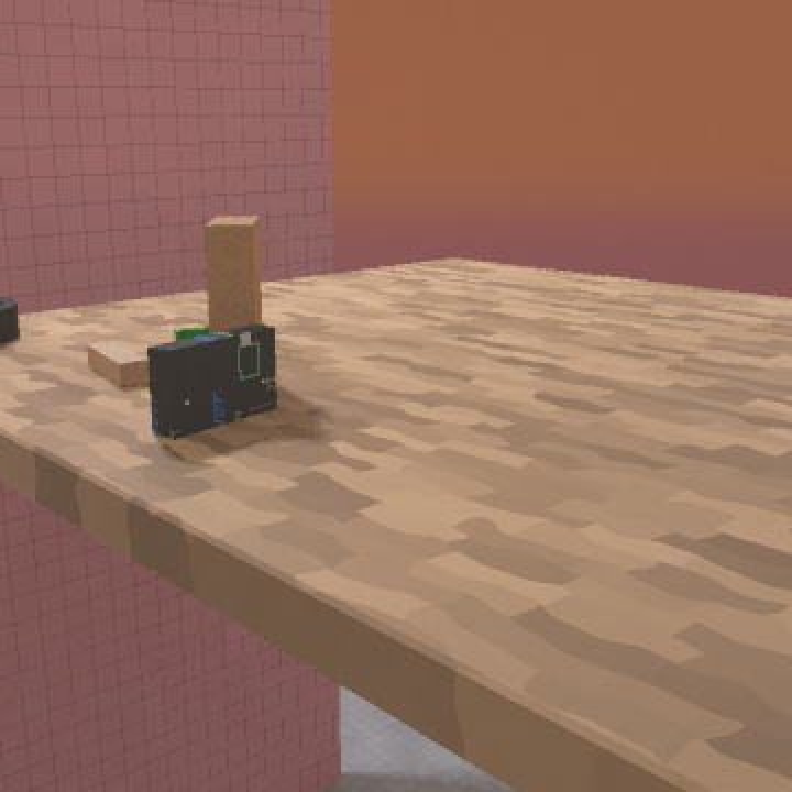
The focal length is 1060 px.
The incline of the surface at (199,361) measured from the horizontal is 90 deg.
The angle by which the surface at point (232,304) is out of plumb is 0 deg.
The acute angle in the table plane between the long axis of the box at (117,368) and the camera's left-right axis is 58 deg.
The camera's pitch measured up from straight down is 75 deg.
